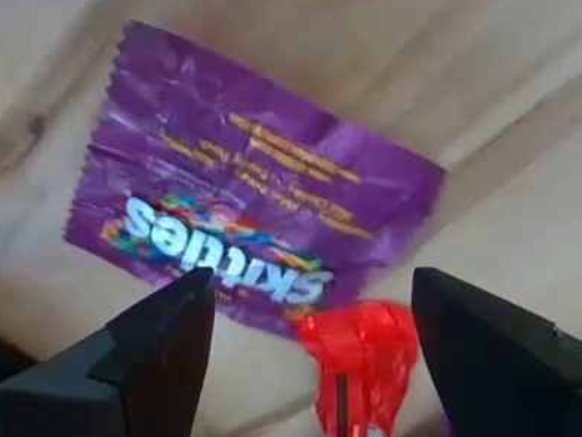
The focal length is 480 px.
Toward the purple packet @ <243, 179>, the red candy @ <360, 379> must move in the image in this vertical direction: up.
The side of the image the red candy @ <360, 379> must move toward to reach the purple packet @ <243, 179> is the left.
